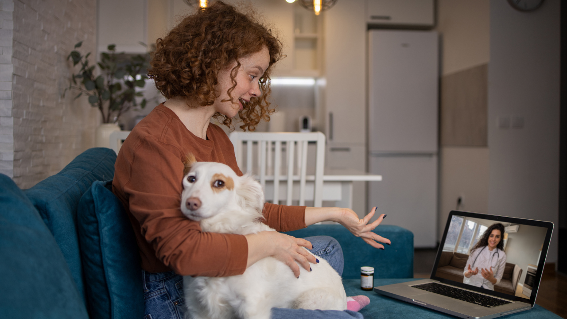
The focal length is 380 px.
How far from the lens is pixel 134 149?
2.87 ft

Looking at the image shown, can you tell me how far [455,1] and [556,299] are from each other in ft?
9.11

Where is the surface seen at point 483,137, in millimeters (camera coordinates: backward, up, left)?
(-3309, 194, -1736)

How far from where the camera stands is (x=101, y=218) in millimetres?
890

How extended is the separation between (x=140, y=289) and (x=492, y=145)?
315cm

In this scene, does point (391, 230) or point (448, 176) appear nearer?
point (391, 230)

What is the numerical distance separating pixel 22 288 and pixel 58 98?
2057 mm

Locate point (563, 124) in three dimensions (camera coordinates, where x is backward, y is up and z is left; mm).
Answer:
(-3834, 354, -2814)

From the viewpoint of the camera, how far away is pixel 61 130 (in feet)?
7.80

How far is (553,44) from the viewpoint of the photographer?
10.6 feet

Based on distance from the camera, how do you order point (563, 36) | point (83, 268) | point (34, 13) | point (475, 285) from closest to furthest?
point (83, 268) → point (475, 285) → point (34, 13) → point (563, 36)

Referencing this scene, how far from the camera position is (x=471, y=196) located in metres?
3.48

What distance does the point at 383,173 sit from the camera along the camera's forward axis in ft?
13.1

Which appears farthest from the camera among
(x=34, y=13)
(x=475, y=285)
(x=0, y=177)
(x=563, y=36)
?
(x=563, y=36)

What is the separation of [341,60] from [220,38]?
3.13 metres

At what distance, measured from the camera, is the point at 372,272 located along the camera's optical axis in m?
1.46

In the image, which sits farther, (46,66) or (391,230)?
(46,66)

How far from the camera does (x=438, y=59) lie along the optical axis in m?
4.03

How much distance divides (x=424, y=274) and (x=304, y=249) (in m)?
2.41

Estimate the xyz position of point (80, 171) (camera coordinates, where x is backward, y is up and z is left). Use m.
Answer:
(-1.18, -0.04, 0.63)

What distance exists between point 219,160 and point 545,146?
10.6 feet

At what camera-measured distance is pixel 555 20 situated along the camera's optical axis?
3246 mm

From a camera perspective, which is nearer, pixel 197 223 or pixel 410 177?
pixel 197 223
